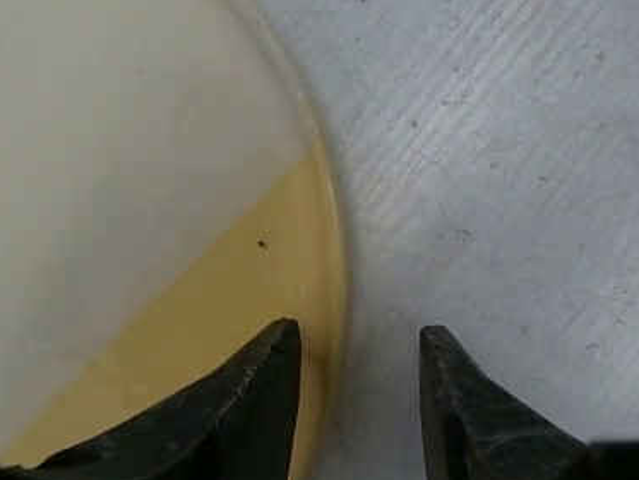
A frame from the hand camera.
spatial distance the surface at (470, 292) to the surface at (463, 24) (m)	0.061
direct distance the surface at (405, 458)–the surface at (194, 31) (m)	0.114
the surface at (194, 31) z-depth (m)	0.165
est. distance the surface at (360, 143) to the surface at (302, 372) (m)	0.056
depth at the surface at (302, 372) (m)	0.161
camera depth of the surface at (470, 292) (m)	0.154
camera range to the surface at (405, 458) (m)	0.158
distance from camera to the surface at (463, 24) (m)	0.152
